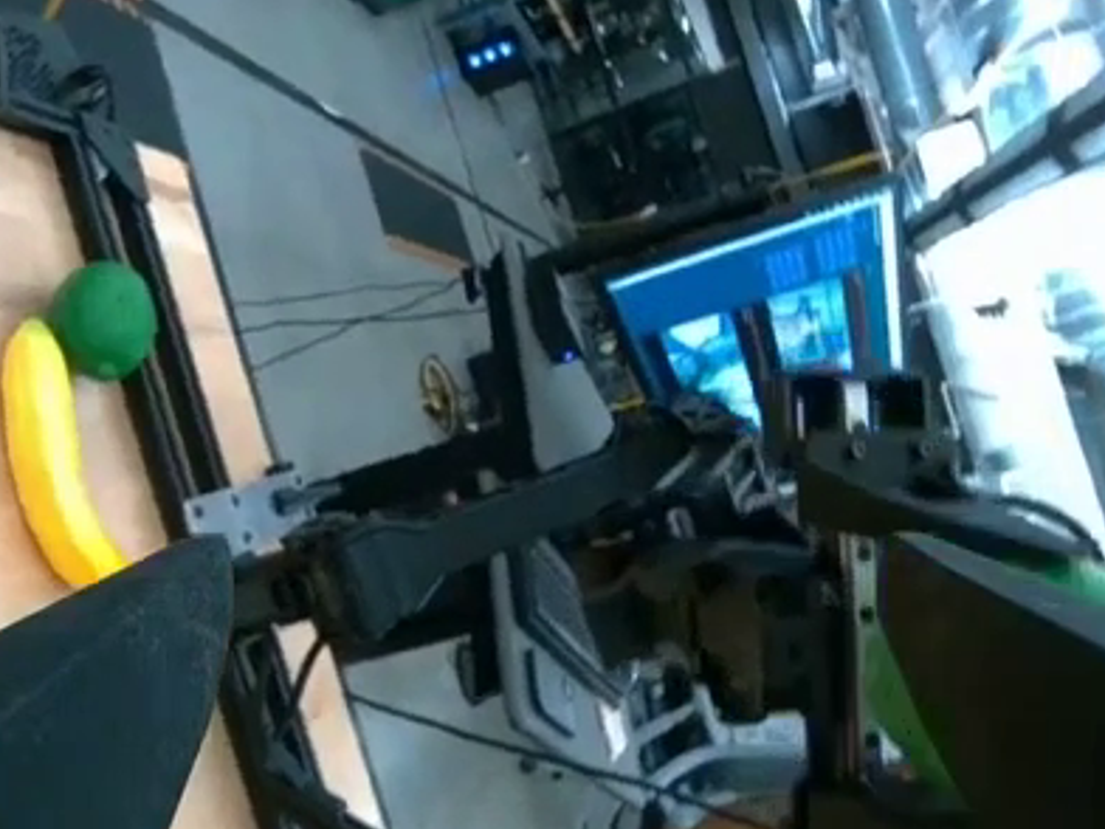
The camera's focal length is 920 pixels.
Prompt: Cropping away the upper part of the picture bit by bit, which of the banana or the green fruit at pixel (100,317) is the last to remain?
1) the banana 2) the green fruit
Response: 1

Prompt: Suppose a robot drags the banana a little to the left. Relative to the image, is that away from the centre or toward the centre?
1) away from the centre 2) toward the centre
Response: 1

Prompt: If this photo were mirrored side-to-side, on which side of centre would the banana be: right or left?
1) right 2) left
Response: 1

